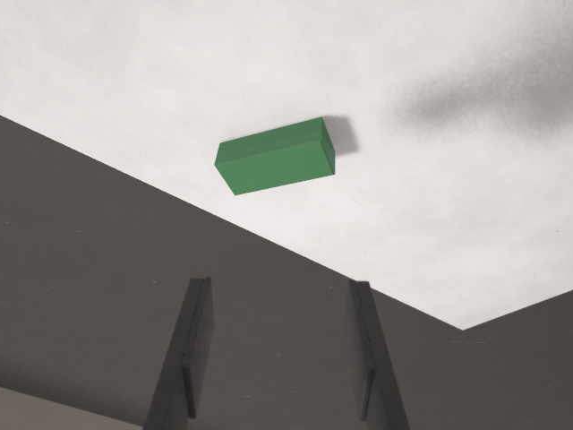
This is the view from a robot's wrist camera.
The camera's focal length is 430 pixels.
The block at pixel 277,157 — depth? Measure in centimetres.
Its depth is about 19.7 cm.
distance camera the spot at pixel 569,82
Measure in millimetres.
Somewhere near 177 mm.
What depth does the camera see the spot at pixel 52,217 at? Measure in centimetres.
The camera is 27.7 cm from the spot at pixel 52,217.
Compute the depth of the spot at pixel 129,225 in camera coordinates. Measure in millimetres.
It's roughly 277 mm from the lens.
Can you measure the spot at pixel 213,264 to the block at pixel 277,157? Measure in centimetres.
approx 13.6 cm
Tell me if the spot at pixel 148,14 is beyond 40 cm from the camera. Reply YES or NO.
NO
